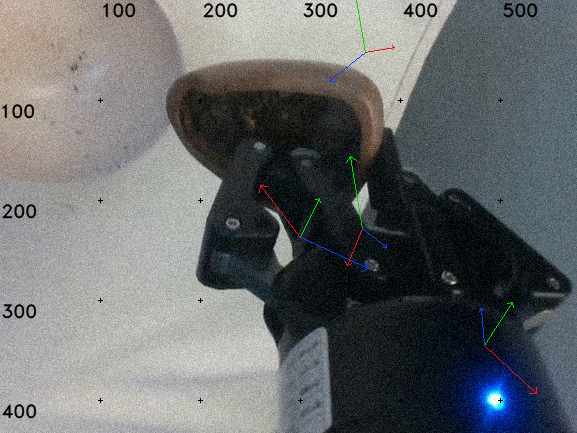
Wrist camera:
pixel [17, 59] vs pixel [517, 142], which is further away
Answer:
pixel [517, 142]
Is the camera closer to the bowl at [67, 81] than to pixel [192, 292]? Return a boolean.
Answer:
True
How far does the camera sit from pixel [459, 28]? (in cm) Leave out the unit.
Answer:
105
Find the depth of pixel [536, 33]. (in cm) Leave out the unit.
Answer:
97
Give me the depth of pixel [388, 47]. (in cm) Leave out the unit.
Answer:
43
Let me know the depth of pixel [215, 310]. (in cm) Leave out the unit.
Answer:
54
